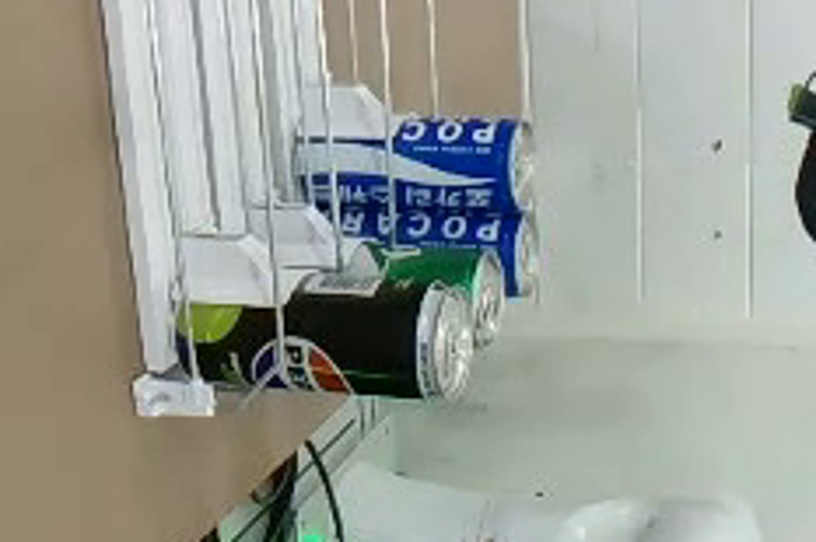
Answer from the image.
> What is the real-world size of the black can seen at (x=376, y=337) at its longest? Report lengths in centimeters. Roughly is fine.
about 13 cm
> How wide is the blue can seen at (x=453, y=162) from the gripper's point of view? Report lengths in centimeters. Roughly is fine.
about 5 cm
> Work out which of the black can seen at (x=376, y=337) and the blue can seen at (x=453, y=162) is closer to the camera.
the black can
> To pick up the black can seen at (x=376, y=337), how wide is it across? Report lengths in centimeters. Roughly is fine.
about 5 cm
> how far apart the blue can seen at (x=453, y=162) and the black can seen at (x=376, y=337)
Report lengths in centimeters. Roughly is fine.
about 17 cm
